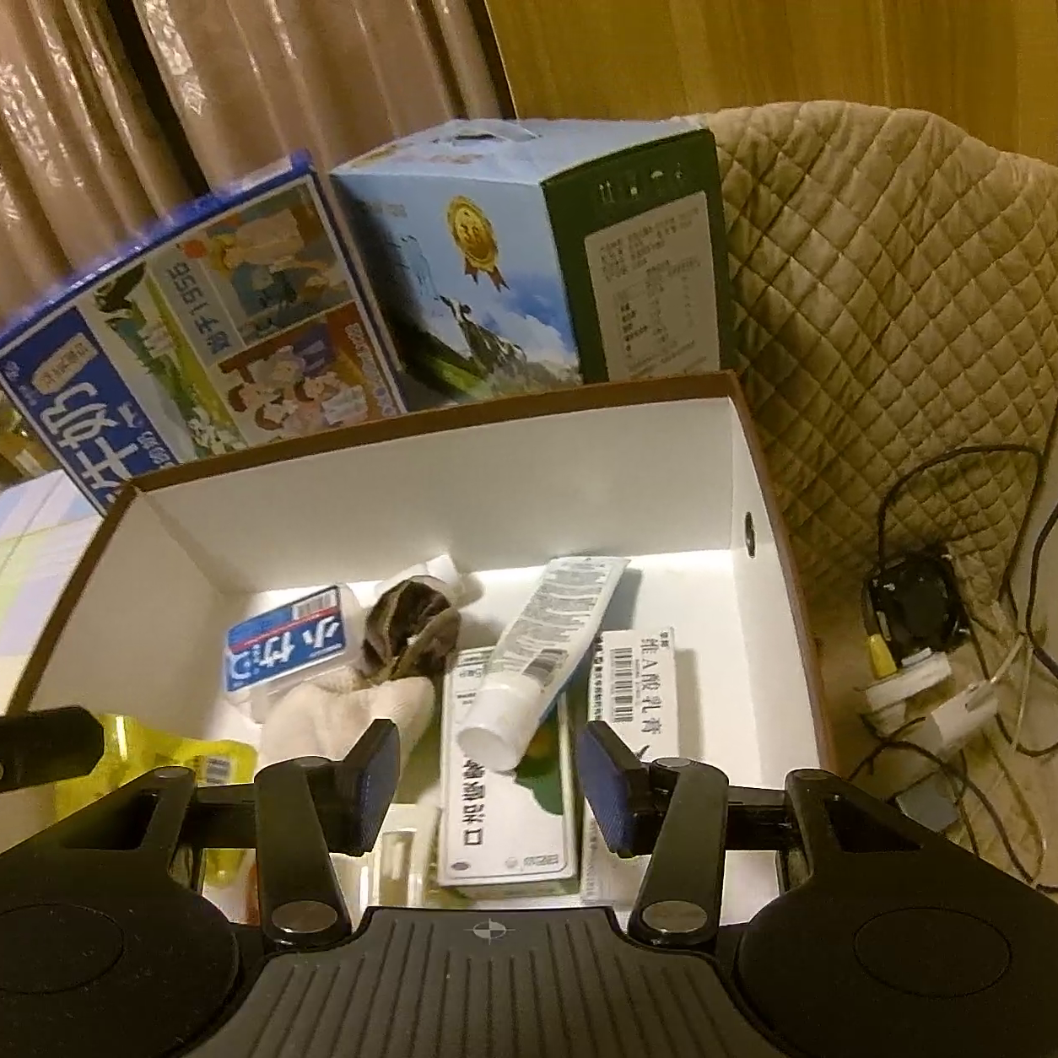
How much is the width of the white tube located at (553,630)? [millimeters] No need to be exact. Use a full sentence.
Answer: The physical width of the white tube located at (553,630) comes out to 36 mm.
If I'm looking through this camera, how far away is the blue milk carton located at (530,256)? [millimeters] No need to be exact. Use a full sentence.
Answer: From the viewpoint of this photo, the blue milk carton located at (530,256) is 282 mm away.
